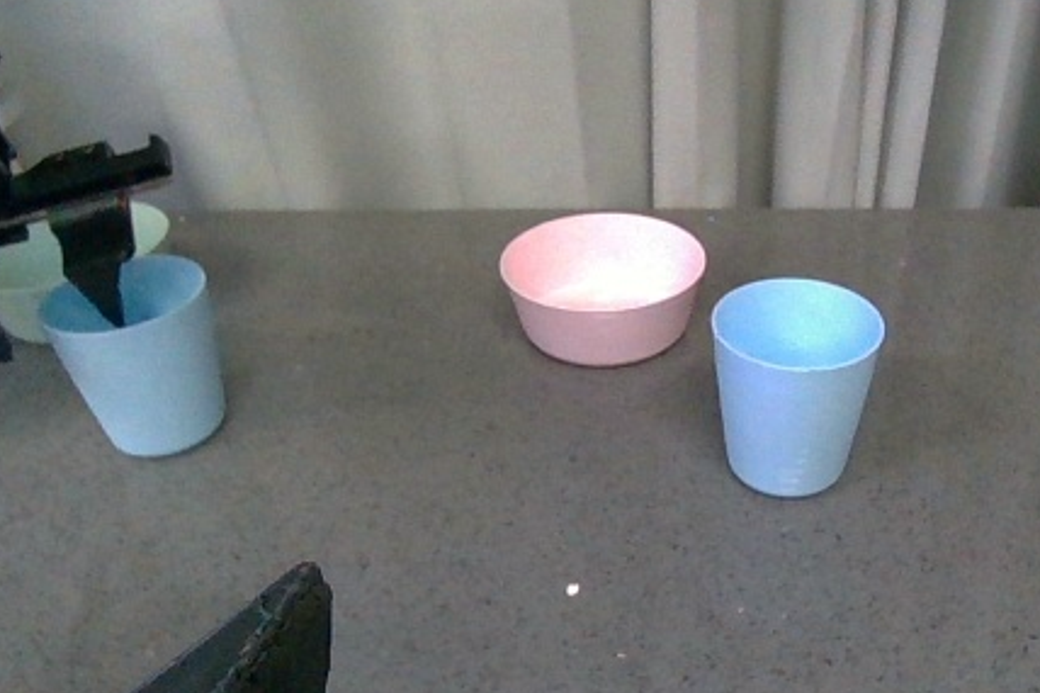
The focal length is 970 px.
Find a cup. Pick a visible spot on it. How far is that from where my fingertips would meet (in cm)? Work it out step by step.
Where the fingertips would meet: pixel (723, 586), depth: about 10.0 cm
Cup: pixel (800, 344), depth: about 47.8 cm
Ahead = object depth - fingertip depth = 47.8 - 10.0 = 37.8 cm
Right of the fingertips: about 6.8 cm
Down from the fingertips: about -3.5 cm
Total distance = sqrt(ahead^2 + right^2 + down^2) = sqrt(37.8^2 + 6.8^2 + (-3.5)^2) = 38.6 cm
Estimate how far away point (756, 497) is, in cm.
46.5
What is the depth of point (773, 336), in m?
0.476
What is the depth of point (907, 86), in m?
0.676
